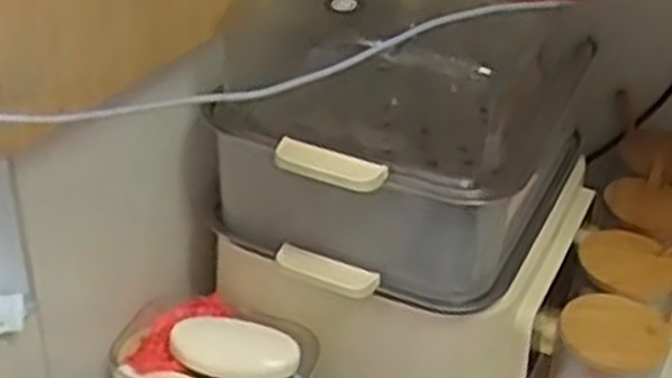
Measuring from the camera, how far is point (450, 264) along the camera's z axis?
681 mm

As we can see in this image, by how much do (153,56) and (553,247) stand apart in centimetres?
37.2

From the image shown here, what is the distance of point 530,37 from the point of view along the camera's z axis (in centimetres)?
66.8

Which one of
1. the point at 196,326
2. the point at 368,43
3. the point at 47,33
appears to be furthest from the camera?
the point at 196,326

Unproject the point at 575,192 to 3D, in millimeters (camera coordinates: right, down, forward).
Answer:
(214, 4, 857)

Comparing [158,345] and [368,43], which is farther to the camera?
[158,345]

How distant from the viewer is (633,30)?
850mm

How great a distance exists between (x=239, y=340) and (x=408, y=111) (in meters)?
0.208

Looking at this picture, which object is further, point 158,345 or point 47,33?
point 158,345

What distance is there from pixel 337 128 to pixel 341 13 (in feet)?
0.263

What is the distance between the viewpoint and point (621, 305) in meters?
0.731

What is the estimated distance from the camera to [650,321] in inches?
28.00

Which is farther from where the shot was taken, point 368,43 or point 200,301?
point 200,301

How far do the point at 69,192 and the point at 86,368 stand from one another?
0.443ft

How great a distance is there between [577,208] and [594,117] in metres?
0.142

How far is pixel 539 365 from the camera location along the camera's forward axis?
0.756 metres

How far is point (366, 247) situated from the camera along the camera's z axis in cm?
69.6

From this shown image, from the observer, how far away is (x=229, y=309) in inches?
29.58

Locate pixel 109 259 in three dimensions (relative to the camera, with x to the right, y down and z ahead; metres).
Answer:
(-0.166, 0.052, 0.736)

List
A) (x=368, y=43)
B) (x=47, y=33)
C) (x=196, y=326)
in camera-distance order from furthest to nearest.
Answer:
(x=196, y=326)
(x=368, y=43)
(x=47, y=33)

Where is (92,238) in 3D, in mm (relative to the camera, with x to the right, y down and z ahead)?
(-174, 36, 716)

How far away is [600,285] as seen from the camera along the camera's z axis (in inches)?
29.86

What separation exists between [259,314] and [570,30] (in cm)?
35.2
